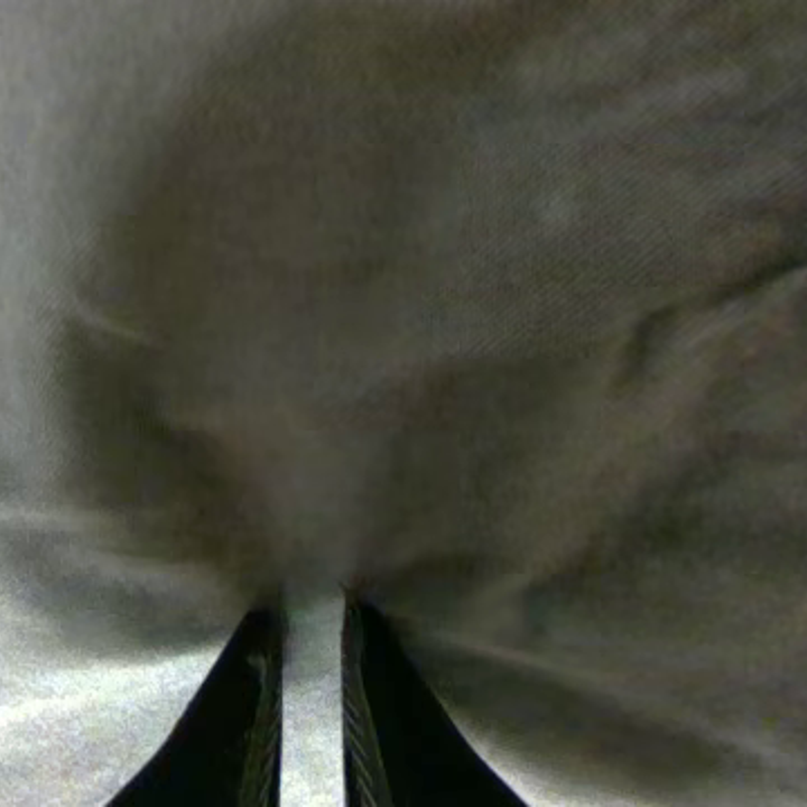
Figure out if the end effector must move up or down in its own image frame to point at the grey cloth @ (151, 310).
up
How far must I translate sideways so my jaws align with the grey cloth? Use inches. Digits only. Use signs: + is left.
+0.7
How far forward along the approach axis does the grey cloth sit relative to the gripper's fingertips? Use inches. Digits only.
0.4
